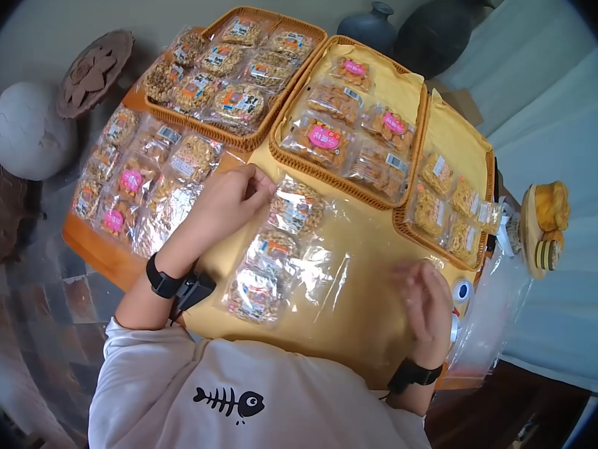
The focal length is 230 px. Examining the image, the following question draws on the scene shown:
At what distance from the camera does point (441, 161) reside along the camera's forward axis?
0.35 meters

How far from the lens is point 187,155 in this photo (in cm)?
32.5

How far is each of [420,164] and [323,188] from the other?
7.40 inches

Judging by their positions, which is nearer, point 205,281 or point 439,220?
point 205,281

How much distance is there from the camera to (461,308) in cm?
39.5

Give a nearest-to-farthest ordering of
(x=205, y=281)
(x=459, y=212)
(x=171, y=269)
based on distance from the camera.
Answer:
(x=171, y=269), (x=205, y=281), (x=459, y=212)

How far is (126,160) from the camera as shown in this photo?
312 millimetres

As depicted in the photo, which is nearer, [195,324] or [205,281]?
[205,281]

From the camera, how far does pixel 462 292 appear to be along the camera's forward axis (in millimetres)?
391

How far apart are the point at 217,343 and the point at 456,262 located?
1.463 ft

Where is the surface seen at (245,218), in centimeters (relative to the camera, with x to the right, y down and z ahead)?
(-6.9, -0.7, 29.4)

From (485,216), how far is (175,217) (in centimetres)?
59.5

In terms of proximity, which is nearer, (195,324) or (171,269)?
(171,269)

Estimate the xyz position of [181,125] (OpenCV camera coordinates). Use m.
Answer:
(-0.207, -0.174, 0.339)

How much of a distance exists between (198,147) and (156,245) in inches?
6.64

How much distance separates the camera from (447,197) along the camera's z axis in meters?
0.36

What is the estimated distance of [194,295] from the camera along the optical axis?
28.7cm

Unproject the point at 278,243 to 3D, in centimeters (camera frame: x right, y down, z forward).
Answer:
(-3.0, 2.8, 33.8)

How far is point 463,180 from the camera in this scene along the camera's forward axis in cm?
37.0

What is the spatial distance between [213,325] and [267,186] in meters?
0.23

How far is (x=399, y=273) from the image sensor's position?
0.30 metres

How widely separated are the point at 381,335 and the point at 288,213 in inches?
10.51

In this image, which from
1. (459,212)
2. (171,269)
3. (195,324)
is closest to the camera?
(171,269)
